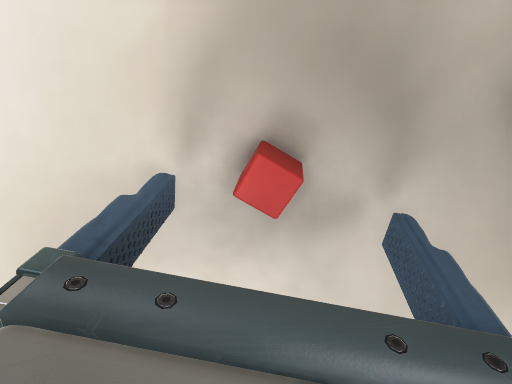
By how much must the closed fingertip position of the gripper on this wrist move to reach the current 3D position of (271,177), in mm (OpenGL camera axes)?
(-5, 17, 5)

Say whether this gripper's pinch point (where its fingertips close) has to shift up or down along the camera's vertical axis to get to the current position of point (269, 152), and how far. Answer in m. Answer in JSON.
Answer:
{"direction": "up", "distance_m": 0.030}

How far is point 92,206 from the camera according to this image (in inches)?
8.30

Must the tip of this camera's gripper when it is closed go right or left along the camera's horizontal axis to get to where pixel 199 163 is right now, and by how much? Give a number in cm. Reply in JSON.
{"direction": "left", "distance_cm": 4.7}

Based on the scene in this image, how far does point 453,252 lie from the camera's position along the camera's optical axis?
19.6 cm

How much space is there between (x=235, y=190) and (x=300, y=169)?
37 mm

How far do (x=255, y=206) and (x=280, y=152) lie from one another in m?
0.034

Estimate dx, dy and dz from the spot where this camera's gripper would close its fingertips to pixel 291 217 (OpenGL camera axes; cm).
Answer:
(1.0, -0.7, -3.5)

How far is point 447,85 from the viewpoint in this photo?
0.519 ft

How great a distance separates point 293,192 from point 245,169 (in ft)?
0.096

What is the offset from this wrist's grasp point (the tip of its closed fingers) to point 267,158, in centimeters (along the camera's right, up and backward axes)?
(-0.7, 2.6, 0.8)

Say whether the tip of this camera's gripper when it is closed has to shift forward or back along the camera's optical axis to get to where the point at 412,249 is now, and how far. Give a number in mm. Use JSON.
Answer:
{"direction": "back", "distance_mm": 33}

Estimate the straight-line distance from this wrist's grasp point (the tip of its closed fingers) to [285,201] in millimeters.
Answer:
5

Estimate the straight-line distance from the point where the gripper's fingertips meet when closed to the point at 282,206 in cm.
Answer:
0.3

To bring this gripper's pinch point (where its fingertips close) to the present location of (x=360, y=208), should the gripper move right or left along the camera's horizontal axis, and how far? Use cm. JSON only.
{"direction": "right", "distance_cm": 5.1}

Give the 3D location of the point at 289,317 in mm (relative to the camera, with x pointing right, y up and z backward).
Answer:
(7, -28, -69)

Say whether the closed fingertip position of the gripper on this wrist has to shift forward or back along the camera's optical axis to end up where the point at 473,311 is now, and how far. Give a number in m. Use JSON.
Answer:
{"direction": "back", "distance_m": 0.066}

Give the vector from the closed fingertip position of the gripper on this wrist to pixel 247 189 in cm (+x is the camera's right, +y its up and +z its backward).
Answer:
(-1.7, 1.1, 0.1)

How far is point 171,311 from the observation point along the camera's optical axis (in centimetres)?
6.7

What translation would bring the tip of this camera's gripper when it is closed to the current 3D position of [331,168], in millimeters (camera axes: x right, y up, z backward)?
(32, 23, -19)
